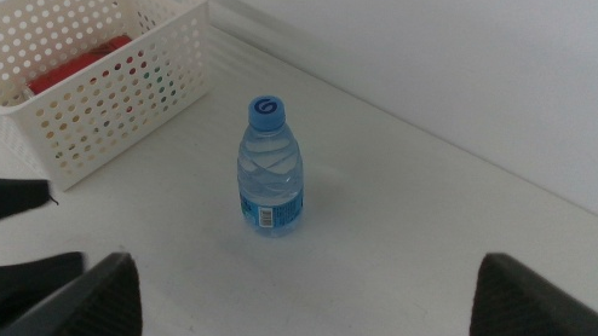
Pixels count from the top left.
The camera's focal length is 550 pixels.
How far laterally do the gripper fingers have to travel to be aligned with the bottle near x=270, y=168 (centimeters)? Roughly 1.2 centimeters to the left for the bottle near x=270, y=168.
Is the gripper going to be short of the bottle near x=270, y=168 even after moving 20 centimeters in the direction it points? Yes
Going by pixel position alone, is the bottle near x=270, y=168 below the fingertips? No.
